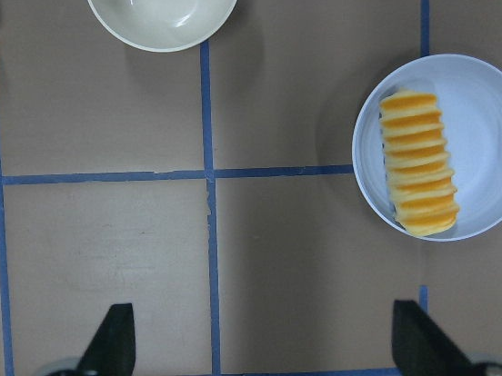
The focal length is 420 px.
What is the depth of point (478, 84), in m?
0.46
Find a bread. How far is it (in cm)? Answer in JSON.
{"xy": [422, 190], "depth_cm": 42.6}
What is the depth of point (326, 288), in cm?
48.4
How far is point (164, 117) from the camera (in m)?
0.47
